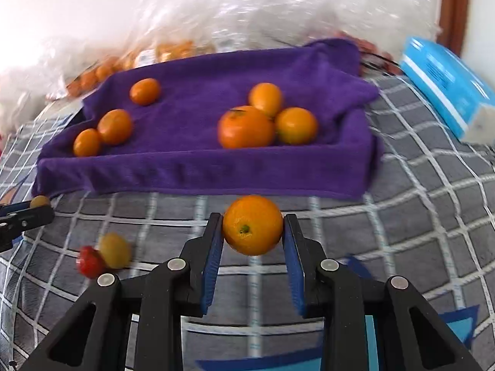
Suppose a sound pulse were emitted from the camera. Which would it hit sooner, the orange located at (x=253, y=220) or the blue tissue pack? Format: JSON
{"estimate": "the orange"}
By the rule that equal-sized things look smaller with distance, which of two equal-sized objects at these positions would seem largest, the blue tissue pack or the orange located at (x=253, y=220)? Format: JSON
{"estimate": "the orange"}
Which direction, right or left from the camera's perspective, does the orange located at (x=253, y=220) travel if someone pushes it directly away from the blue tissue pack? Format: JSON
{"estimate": "left"}
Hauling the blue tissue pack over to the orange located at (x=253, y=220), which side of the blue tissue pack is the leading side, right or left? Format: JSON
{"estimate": "left"}
